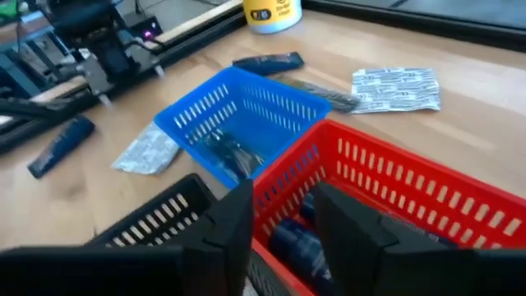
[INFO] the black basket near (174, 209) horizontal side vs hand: left
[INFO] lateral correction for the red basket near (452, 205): right
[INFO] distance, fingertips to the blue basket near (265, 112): 8 inches
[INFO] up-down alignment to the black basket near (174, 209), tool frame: 3 inches down
